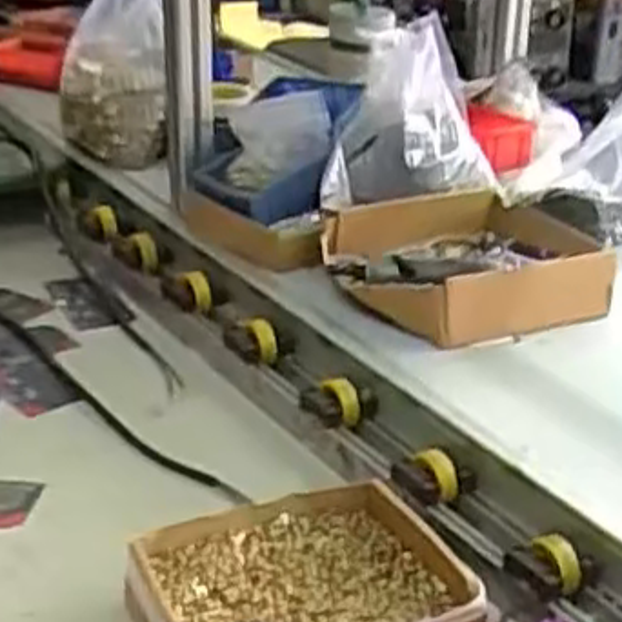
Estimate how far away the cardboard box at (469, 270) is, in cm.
122.5
